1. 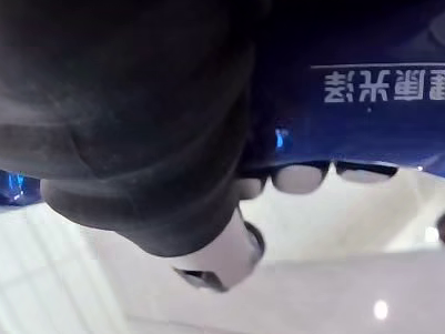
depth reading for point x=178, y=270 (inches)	3.9
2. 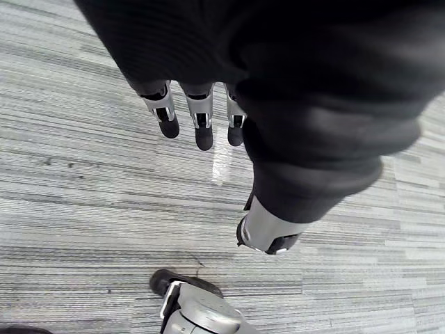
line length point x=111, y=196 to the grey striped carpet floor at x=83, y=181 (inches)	3.0
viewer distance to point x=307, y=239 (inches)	26.3
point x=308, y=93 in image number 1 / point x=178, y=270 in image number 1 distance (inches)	2.5
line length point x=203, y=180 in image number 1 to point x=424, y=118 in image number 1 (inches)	2.2
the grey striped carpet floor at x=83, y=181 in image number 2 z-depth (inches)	20.4
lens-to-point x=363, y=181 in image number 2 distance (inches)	3.1
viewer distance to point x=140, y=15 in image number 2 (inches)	2.4
